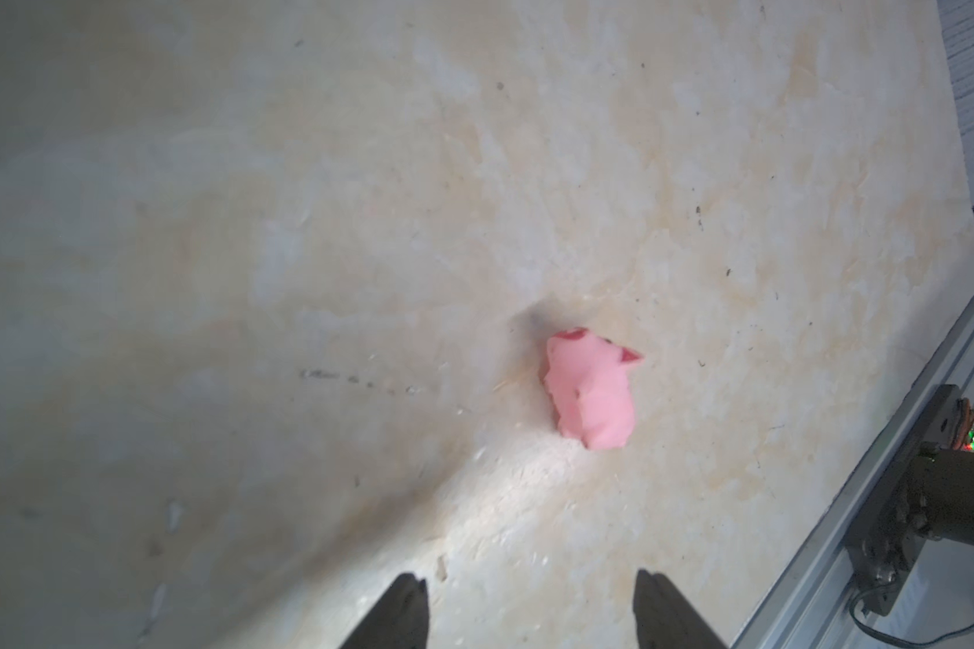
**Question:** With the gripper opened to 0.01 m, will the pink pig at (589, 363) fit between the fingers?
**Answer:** No.

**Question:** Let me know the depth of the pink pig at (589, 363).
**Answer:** Around 135 mm.

